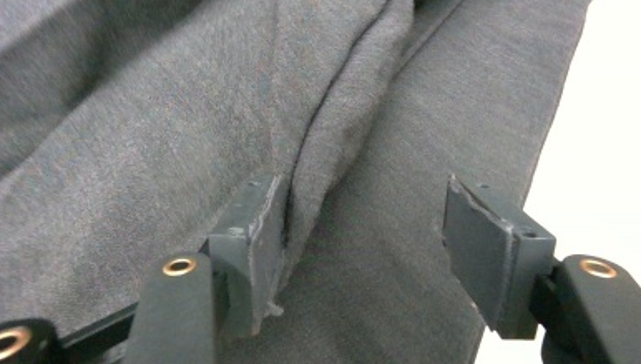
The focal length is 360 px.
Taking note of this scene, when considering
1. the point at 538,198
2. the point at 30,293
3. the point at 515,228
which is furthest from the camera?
the point at 538,198

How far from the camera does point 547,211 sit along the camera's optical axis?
0.447 ft

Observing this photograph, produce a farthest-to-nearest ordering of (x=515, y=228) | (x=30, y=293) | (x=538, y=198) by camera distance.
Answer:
(x=538, y=198)
(x=30, y=293)
(x=515, y=228)

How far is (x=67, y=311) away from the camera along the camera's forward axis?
9.6 centimetres

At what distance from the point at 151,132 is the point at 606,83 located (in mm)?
194

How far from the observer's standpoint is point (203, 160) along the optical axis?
0.377 ft

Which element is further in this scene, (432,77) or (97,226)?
(432,77)

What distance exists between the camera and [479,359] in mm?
108

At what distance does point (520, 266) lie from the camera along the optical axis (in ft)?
0.216

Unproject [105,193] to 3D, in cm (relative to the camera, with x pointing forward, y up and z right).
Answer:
(10.9, -0.3, -6.4)

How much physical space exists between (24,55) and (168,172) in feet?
0.256

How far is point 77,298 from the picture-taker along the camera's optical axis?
0.319 feet

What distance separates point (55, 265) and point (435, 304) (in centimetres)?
10.5

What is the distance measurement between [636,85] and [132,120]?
215 mm

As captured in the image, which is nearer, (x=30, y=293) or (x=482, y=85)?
(x=30, y=293)

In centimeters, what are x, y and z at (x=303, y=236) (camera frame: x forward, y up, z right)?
(10.2, -1.5, -0.5)

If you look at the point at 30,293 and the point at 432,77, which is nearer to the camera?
the point at 30,293

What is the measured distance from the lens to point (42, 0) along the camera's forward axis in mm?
137

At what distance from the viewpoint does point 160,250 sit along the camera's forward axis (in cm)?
10.3

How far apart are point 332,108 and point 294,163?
22mm

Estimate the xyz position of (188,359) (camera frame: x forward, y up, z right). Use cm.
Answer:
(4.4, -2.2, -1.6)

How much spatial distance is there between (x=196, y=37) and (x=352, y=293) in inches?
4.40

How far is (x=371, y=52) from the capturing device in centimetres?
13.0
